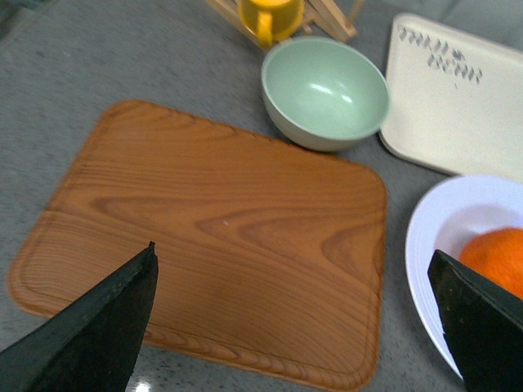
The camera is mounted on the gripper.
Determine how far the end effector tips are from the orange at (x=493, y=253).
=> The gap is 259mm.
Determine how far the end effector tips are from the plate at (x=466, y=207).
=> The gap is 307mm.
